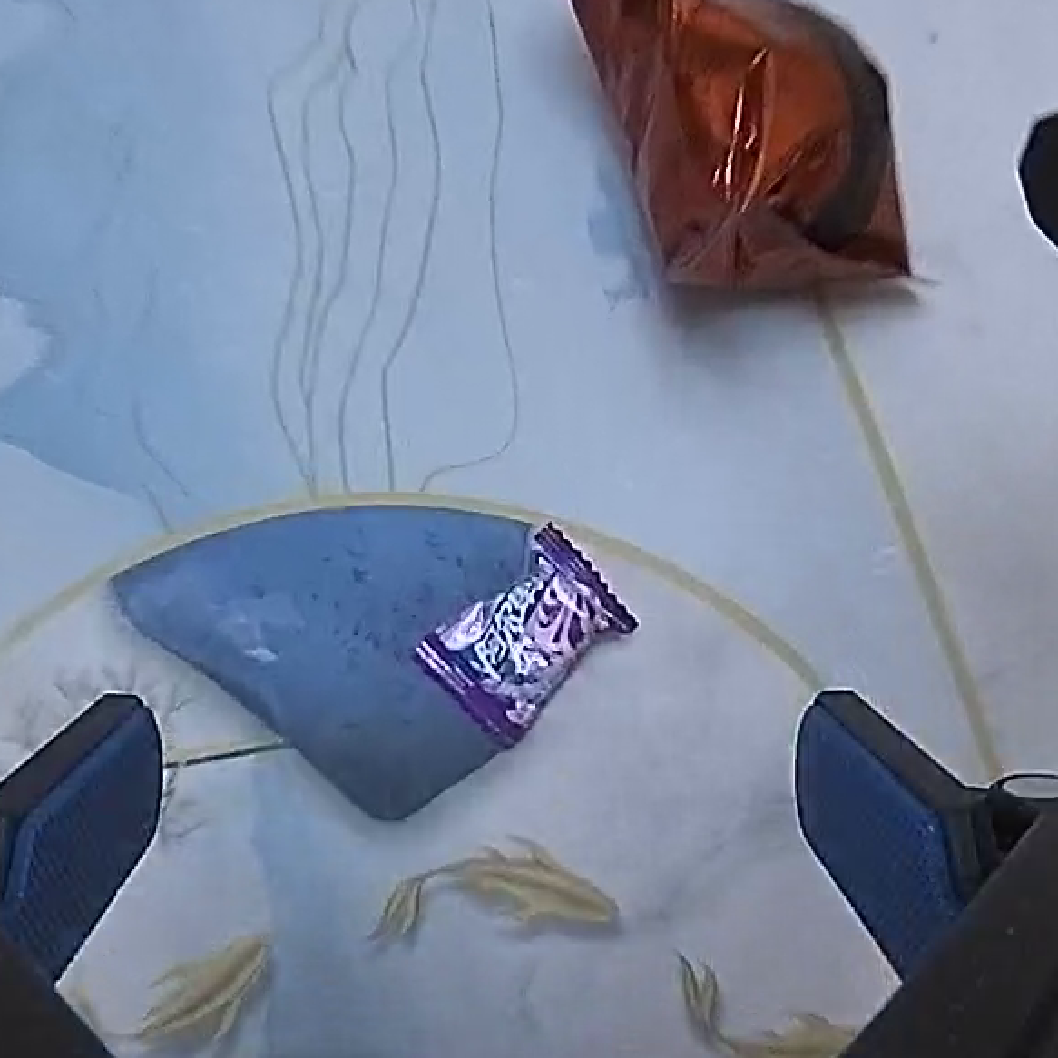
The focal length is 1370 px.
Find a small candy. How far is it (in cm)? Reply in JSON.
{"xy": [510, 646], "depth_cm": 28.1}
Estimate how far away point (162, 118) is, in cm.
34.1
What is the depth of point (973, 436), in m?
0.308
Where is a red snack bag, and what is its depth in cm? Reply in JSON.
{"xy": [752, 115], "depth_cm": 27.0}
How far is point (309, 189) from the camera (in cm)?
33.3
